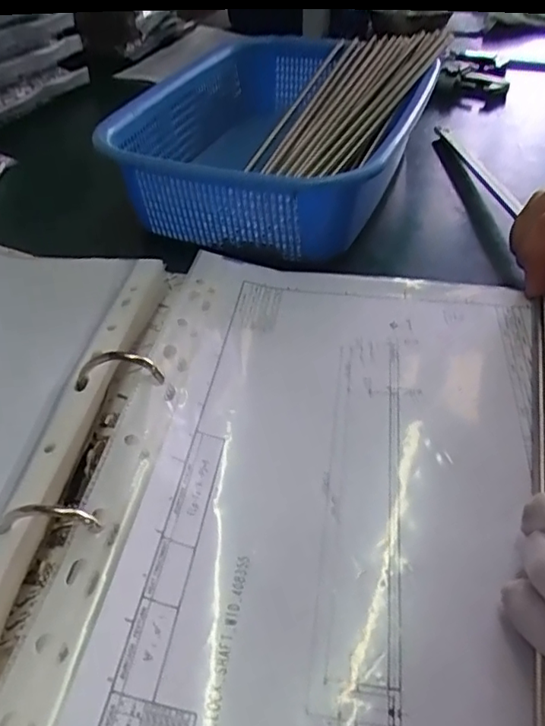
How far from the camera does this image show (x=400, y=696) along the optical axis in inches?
7.28

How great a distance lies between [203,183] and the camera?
37.0cm

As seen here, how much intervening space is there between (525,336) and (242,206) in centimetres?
19.0

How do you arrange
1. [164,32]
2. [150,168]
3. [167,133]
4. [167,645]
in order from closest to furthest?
1. [167,645]
2. [150,168]
3. [167,133]
4. [164,32]

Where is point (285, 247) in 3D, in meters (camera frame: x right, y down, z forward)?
(0.009, -0.078, 0.392)

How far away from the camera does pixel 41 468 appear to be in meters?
0.248

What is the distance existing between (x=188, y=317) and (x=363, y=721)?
0.657 feet

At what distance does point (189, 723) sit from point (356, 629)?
6.2cm

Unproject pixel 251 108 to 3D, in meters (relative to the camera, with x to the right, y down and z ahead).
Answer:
(-0.020, -0.247, 0.569)

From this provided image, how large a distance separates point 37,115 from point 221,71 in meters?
0.215

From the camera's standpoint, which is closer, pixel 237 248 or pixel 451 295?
pixel 451 295

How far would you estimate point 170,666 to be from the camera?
19.0cm

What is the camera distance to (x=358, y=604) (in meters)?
0.207

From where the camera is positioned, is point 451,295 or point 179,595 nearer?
point 179,595

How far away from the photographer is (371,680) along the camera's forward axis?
0.618 feet

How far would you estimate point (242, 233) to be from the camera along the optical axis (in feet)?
1.294

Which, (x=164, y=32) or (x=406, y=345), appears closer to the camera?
(x=406, y=345)

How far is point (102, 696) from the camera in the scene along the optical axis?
17.8cm

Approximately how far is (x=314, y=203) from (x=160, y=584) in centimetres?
24.3

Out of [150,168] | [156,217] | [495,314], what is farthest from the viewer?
[156,217]

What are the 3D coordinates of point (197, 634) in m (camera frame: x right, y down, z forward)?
(-0.026, 0.093, 0.199)

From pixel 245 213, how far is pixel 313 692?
0.933 ft

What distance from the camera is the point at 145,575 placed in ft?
0.680
